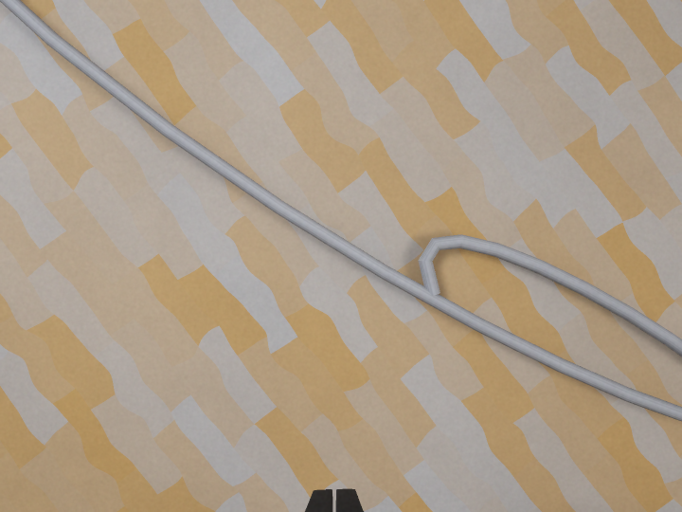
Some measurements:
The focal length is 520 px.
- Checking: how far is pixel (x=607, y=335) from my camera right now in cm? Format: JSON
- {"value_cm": 24.6}
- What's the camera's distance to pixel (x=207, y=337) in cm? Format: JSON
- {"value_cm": 24.1}
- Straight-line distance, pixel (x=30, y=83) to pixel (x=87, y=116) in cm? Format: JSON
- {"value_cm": 2.9}
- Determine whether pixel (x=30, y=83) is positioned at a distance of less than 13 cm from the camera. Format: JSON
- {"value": false}
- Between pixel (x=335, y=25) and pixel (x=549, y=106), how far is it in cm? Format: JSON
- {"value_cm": 10.5}
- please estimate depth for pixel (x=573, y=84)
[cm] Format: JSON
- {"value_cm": 24.1}
